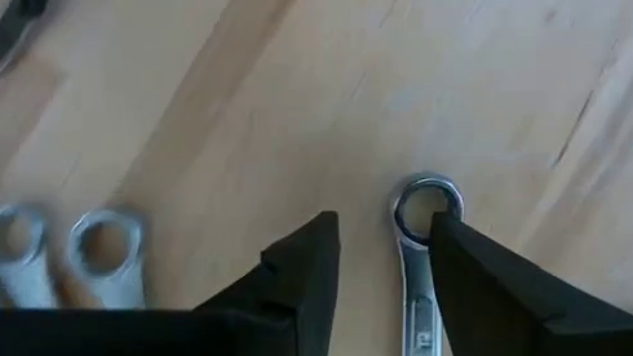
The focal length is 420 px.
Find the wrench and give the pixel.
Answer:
(423, 274)

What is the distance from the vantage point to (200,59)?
0.116 m

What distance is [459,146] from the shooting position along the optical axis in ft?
0.375

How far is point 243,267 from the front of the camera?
0.380 ft

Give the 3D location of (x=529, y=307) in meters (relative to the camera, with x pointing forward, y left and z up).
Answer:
(0.060, -0.031, -0.019)

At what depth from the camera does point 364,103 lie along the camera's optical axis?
11.5 cm

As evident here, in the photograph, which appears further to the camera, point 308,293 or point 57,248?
point 57,248

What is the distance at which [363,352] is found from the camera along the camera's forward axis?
4.52 inches

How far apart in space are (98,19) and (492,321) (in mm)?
123

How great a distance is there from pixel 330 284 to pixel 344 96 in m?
0.052

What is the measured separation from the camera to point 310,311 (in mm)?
70

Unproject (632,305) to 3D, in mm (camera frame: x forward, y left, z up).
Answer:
(113, -88, -35)

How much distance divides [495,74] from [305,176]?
0.060m

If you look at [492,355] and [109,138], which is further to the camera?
[109,138]

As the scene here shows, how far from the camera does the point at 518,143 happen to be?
0.114 m

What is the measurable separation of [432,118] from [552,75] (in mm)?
36

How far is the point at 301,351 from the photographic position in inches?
2.56

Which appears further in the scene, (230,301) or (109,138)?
(109,138)
